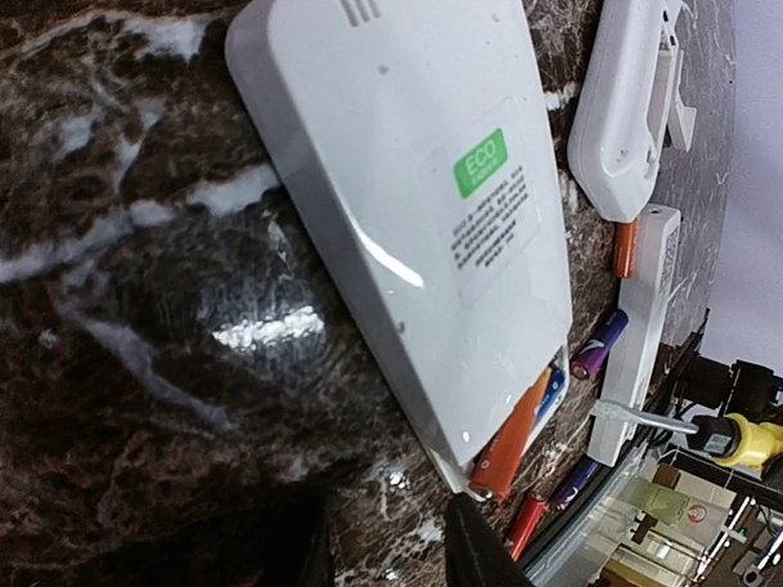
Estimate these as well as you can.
[request] Give the horizontal offset in the image from the fingertips to the QR code at (671,245). Use centimetres.
[reply] 13.3 cm right.
[request] Determine the axial distance between the fingertips and the QR code at (671,245). Use centimetres.
[reply] 10.5 cm.
[request] Which way is the orange battery at (495,471) from the gripper, left or right?
[reply] Right.
[request] Looking at the wrist feed, should the fingers be moved up or down to point at the QR code at (671,245)?
[reply] Up.
